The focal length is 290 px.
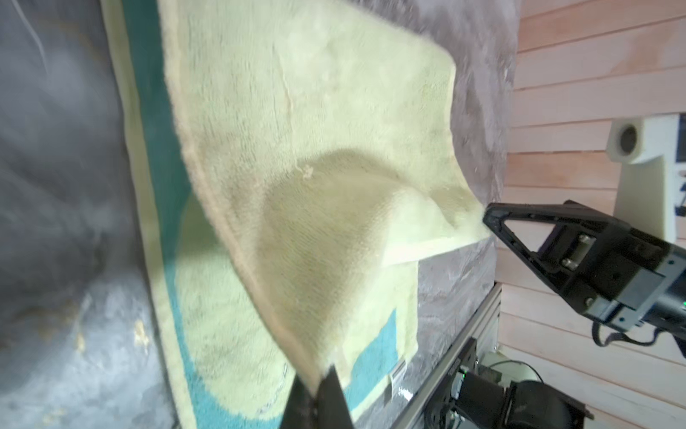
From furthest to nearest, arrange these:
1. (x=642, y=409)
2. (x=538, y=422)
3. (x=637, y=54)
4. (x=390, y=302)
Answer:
(x=642, y=409) → (x=637, y=54) → (x=538, y=422) → (x=390, y=302)

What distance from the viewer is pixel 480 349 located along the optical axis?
59.0 cm

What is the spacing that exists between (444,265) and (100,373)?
1.191ft

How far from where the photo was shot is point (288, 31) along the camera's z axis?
141 millimetres

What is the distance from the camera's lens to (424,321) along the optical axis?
0.357m

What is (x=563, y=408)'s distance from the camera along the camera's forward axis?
40.0 cm

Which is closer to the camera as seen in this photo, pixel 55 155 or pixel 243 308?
pixel 55 155

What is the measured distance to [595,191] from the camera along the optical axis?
23.14 inches

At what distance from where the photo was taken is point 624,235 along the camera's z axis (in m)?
0.229

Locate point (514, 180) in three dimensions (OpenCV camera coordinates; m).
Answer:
(0.368, -0.068, 0.660)

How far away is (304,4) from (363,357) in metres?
0.242

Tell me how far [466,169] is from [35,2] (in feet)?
1.401

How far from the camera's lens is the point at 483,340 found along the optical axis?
1.999ft

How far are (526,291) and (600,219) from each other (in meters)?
0.531

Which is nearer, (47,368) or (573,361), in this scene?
(47,368)

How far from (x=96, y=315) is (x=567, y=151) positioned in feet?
2.432

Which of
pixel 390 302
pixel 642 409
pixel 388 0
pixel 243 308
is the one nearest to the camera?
pixel 243 308

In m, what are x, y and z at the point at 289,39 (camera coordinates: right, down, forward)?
(-0.028, -0.082, 0.142)

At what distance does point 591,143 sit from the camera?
57.8cm

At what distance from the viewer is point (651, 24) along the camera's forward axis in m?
0.510

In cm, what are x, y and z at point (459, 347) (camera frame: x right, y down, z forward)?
(18.5, 20.0, 48.0)

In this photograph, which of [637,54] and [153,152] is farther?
[637,54]

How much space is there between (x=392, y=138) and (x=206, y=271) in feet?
0.526
